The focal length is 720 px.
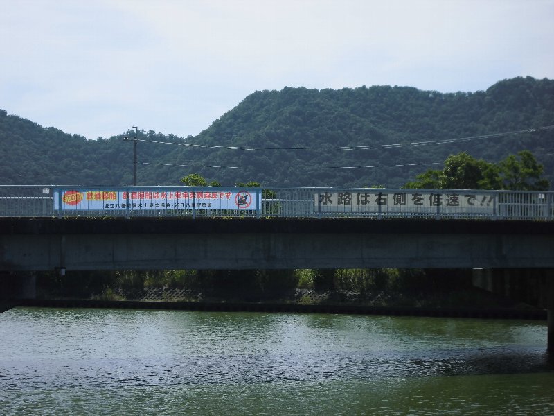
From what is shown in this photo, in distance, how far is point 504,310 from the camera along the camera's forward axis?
51.2m

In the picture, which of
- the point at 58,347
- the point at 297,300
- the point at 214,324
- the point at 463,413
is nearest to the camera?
the point at 463,413

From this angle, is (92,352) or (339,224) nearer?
(339,224)

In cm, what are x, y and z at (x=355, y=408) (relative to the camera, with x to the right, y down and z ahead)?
(300, 764, 2734)

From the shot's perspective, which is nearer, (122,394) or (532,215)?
(122,394)

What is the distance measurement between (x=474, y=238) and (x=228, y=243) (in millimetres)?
11540

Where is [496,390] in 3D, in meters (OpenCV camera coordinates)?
(9.27, 7.69, 30.16)

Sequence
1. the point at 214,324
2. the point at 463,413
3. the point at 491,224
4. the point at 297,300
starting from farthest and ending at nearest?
1. the point at 297,300
2. the point at 214,324
3. the point at 491,224
4. the point at 463,413

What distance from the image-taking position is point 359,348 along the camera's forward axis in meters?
38.8

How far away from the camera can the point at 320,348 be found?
1526 inches

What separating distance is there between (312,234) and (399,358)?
923 cm

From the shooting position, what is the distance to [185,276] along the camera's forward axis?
61594mm

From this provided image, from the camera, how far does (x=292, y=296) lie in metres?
58.0

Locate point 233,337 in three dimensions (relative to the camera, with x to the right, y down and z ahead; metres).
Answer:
(-2.62, 7.70, 42.62)

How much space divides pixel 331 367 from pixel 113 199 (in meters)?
12.9

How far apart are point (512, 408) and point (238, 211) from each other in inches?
547

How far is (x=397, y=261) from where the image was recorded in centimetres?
3256

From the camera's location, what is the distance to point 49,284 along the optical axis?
6328cm

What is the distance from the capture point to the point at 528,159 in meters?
79.8

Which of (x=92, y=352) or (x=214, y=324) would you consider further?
(x=214, y=324)

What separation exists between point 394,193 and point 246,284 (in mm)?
28950

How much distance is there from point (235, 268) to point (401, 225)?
7586 mm

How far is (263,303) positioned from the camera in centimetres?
5709
